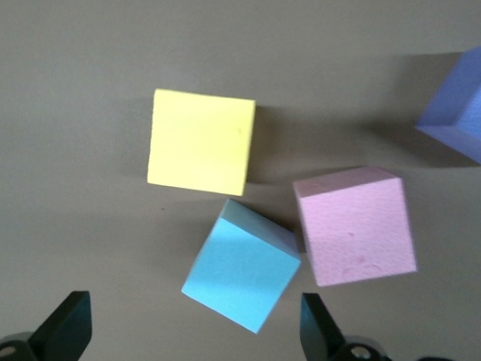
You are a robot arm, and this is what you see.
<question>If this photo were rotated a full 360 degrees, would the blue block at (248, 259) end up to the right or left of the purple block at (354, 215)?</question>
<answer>left</answer>
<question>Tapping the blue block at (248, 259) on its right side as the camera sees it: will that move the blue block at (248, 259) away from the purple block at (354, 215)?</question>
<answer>yes</answer>
